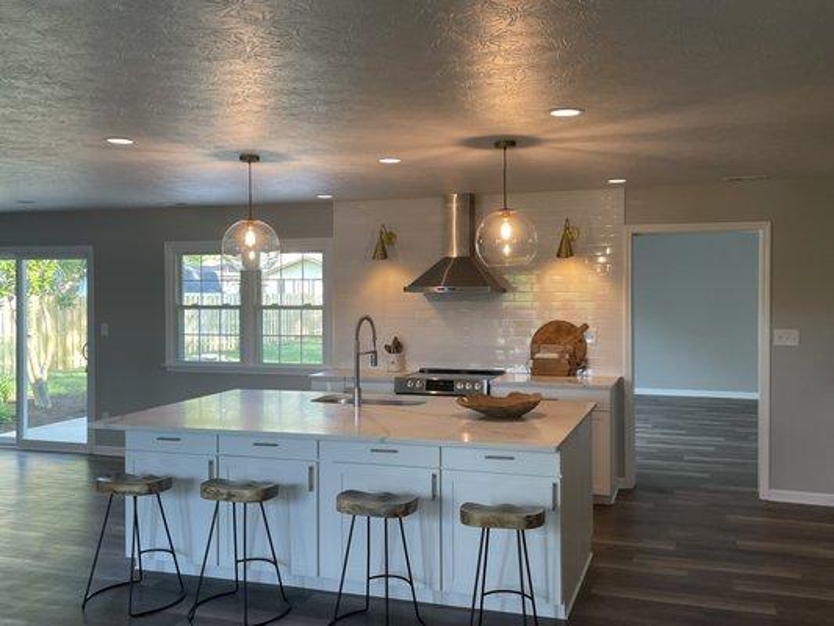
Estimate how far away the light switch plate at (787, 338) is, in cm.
562.5
